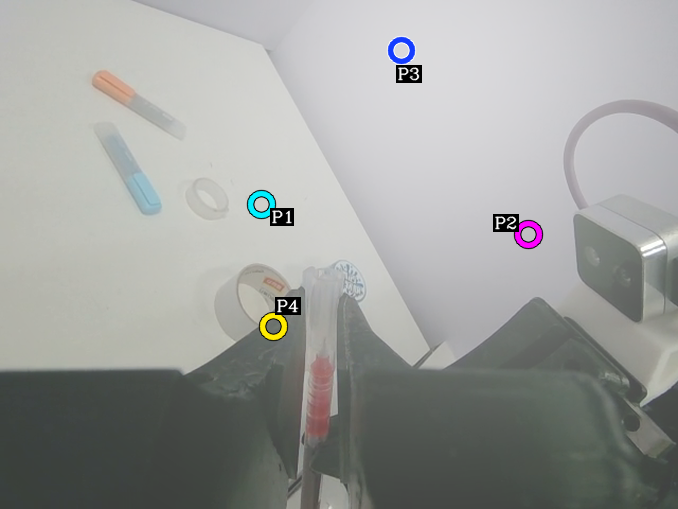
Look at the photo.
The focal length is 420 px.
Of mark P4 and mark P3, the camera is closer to mark P4.
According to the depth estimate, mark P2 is 0.678 metres from the camera.
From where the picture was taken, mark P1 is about 0.618 metres away.
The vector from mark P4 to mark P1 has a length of 0.526 metres.
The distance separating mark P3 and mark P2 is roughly 0.392 metres.
